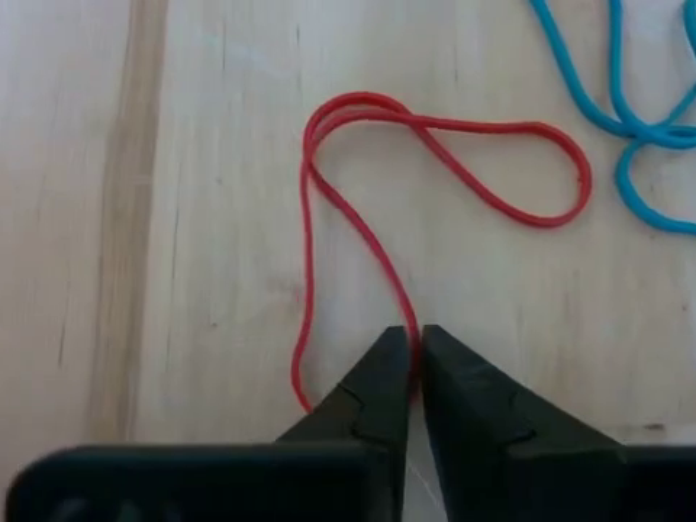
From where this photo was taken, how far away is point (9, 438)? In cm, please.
approximately 10cm

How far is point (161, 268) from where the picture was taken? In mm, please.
approximately 110mm

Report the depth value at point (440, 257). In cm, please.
approximately 11cm

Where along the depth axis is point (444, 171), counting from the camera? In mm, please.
approximately 121mm

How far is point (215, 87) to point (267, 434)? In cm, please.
approximately 9cm

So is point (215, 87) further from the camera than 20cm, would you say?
no

